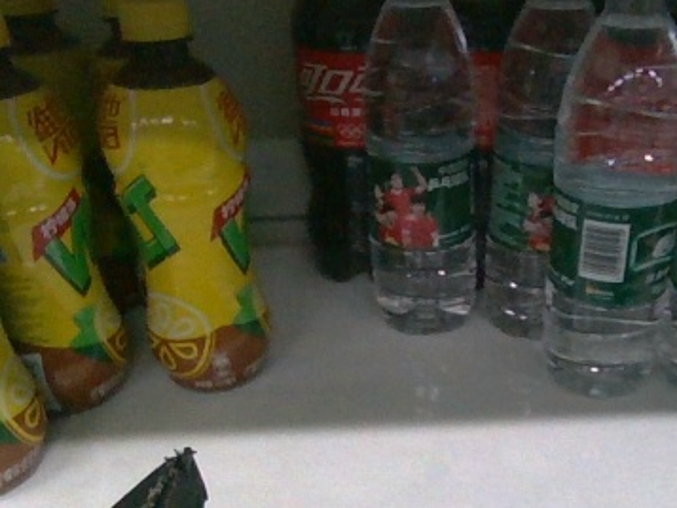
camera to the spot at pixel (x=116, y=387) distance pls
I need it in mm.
Depth: 434 mm.

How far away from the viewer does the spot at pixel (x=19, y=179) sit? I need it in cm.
I'd say 36.4 cm.

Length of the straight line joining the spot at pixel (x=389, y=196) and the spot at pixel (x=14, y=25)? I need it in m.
Somewhere around 0.218 m.

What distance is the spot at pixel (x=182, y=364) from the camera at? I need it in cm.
I'd estimate 41.6 cm.

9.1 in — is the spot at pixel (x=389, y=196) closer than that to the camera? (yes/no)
No.

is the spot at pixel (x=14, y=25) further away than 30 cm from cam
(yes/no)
Yes.

